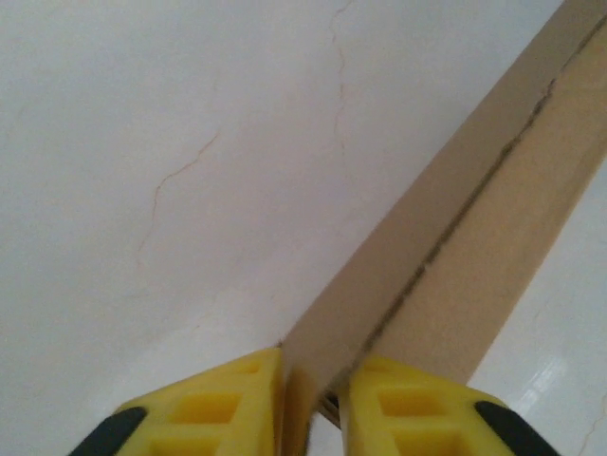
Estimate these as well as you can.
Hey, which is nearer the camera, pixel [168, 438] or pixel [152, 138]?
Pixel [168, 438]
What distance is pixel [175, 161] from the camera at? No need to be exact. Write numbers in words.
Three hundred eleven millimetres
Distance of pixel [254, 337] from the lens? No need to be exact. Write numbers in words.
Two hundred sixty-five millimetres
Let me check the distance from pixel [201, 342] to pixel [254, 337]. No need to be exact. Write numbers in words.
Thirty-seven millimetres
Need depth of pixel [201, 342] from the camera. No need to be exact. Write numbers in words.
Two hundred sixty-two millimetres
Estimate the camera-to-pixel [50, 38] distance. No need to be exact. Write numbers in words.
Three hundred forty-eight millimetres
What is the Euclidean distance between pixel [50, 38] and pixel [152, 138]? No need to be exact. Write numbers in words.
One hundred fifty-two millimetres
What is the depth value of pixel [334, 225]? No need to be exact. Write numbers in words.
Two hundred ninety-nine millimetres
